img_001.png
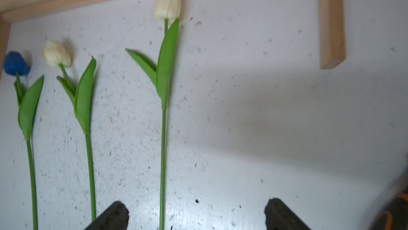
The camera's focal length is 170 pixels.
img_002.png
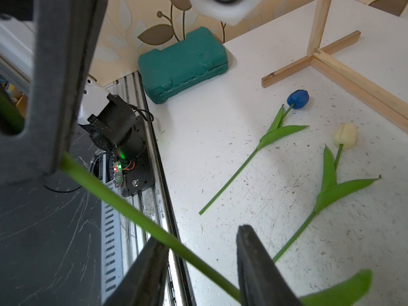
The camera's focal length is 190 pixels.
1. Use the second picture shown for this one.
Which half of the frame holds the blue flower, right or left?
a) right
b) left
a
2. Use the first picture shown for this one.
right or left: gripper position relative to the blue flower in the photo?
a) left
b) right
b
